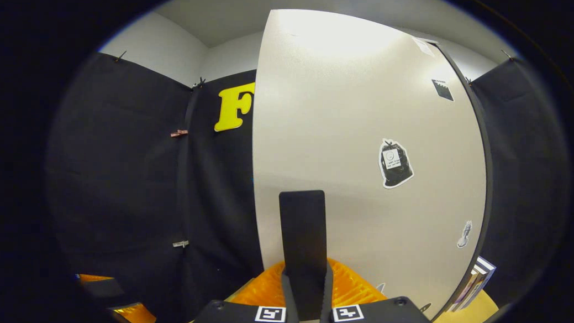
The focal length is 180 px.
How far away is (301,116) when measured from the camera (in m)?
0.161

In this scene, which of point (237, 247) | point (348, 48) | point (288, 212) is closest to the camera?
point (288, 212)

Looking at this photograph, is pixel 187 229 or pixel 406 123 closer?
pixel 406 123

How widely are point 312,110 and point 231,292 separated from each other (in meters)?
1.088

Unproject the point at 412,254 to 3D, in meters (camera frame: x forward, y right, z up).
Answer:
(0.124, 0.128, -0.106)

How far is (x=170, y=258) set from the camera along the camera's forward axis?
0.714m

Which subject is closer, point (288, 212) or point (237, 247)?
point (288, 212)

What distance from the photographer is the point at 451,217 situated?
12.2 cm

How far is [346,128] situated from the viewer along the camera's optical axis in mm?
153

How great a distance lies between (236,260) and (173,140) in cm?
79.8

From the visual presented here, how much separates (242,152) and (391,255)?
2.532ft

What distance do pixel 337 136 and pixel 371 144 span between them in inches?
1.27

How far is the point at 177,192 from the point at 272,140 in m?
0.873

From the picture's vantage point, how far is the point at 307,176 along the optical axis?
152 millimetres

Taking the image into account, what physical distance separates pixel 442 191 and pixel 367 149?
4.01 inches

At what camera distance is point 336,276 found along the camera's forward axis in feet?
0.311

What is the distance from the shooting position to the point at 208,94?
0.890 meters

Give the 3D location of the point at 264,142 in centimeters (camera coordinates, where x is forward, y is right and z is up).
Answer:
(16.1, -2.1, 1.9)

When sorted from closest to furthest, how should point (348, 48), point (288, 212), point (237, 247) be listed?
point (288, 212) → point (348, 48) → point (237, 247)

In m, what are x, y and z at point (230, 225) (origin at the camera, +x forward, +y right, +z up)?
(0.776, -0.281, -0.343)

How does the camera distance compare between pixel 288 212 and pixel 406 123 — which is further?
pixel 406 123

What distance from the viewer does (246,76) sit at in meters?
0.861

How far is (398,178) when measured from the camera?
0.456 feet
